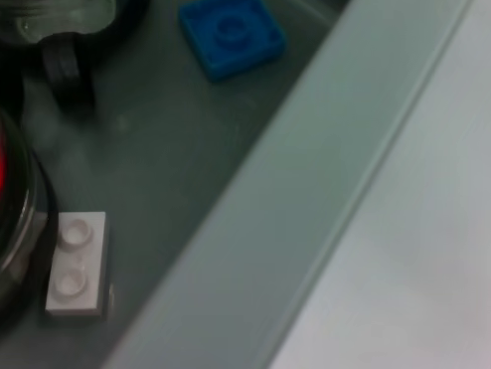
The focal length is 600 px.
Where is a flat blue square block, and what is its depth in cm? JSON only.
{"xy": [231, 29], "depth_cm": 23.7}
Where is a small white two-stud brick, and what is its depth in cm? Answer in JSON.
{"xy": [78, 263], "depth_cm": 19.3}
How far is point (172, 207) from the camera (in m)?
0.213
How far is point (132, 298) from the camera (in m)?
0.199
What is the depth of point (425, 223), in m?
0.213
